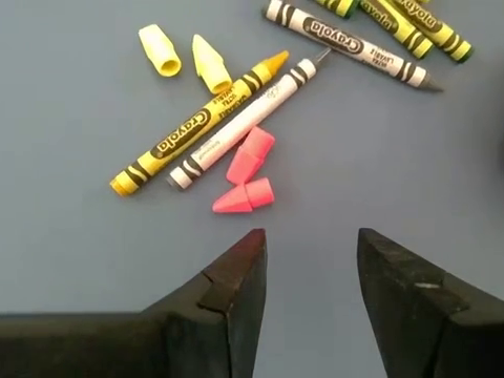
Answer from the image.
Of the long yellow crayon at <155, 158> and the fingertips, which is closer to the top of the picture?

The long yellow crayon at <155, 158> is nearer the top of the picture than the fingertips.

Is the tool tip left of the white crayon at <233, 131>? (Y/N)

N.

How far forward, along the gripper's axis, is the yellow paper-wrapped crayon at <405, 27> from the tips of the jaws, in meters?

Estimated 0.077 meters.

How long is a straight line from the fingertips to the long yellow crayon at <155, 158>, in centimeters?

Looks like 7.4 centimeters.

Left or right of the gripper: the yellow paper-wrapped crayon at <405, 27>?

Should be right.

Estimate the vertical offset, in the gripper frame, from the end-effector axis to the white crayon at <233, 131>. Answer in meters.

The TCP, moving up or down in the gripper's frame to center on the white crayon at <233, 131>, needs to go 0.028 meters up.

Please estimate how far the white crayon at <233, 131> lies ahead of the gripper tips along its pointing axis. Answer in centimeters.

It's 4.6 centimeters.

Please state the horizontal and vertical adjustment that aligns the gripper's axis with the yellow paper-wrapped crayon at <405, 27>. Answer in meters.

Shift 0.045 meters to the right and 0.070 meters up.

